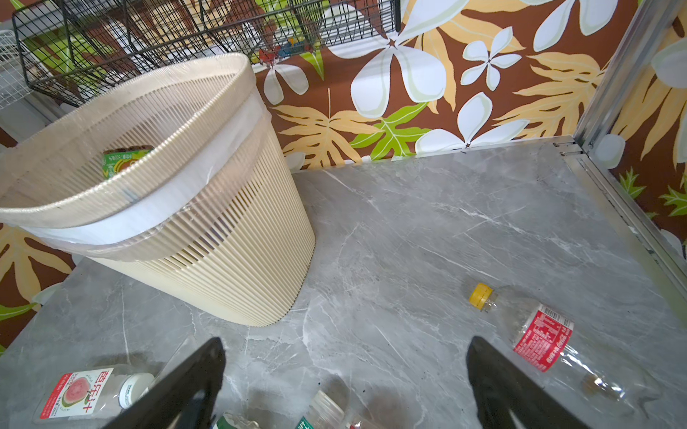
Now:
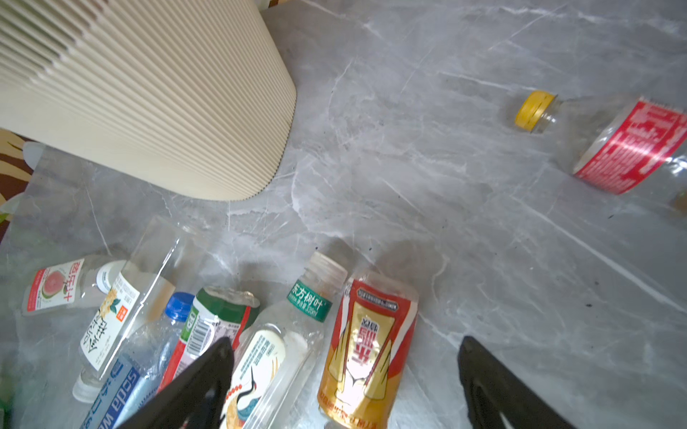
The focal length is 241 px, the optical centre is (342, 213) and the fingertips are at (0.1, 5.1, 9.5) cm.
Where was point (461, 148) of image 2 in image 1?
[435, 310]
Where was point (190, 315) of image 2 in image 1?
out of view
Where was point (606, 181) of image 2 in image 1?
[530, 361]
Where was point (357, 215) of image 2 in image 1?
[355, 357]
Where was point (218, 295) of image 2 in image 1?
[234, 425]
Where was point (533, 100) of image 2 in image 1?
[479, 290]
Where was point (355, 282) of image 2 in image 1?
[351, 427]
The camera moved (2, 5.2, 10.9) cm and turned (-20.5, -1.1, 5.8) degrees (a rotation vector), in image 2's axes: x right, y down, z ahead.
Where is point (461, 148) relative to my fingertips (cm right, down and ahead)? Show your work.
In image 1: (435, 310)
Lens distortion: small, but non-square pixels can throw off triangulation
Estimated depth ≈ 25.7 cm
Right of the camera ≈ 12.7 cm
Down from the camera ≈ -6.5 cm
Offset = (right, down, depth) − fingertips = (12.7, -6.5, 25.7) − (0.1, 5.1, 9.5) = (12.6, -11.6, 16.2) cm
Between the fingers? no
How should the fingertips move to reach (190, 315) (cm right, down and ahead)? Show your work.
In image 1: out of view, so can't triangulate
Estimated depth ≈ 22.2 cm
Right of the camera ≈ -14.0 cm
Down from the camera ≈ 8.8 cm
Offset = (right, down, depth) − fingertips = (-14.0, 8.8, 22.2) − (0.1, 5.1, 9.5) = (-14.1, 3.7, 12.7) cm
Between the fingers? no
